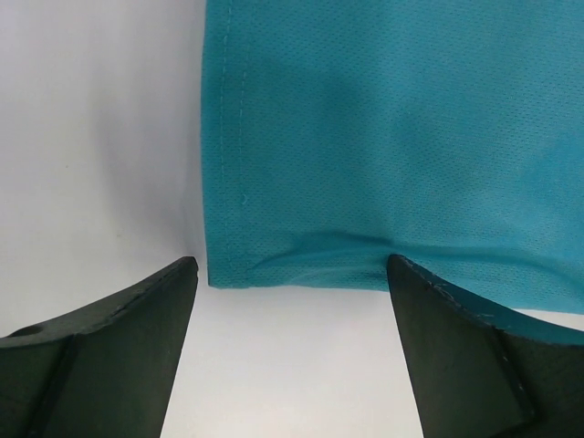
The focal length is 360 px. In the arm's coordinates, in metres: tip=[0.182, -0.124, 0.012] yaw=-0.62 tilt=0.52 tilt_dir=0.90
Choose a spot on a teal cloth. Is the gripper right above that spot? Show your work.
Teal cloth: pixel (374, 130)
Where the gripper would land: (290, 263)
Error right in the image ≈ 0.031 m
Error up in the image ≈ 0.054 m
Image right, in the arm's axes = (cos(yaw), sin(yaw)) = (cos(-0.62), sin(-0.62)) = (0.814, -0.581)
Image up, in the arm's axes = (-sin(yaw), cos(yaw)) = (0.581, 0.814)
Move = error right × image right + error up × image up = 0.031 × (0.814, -0.581) + 0.054 × (0.581, 0.814) = (0.057, 0.026) m
Goal = tip + move = (0.182, -0.124) + (0.057, 0.026) = (0.239, -0.098) m
Distance to move = √(0.057² + 0.026²) = 0.063 m
Lined up (within 0.02 m)? 0.063 ≥ 0.02, so no
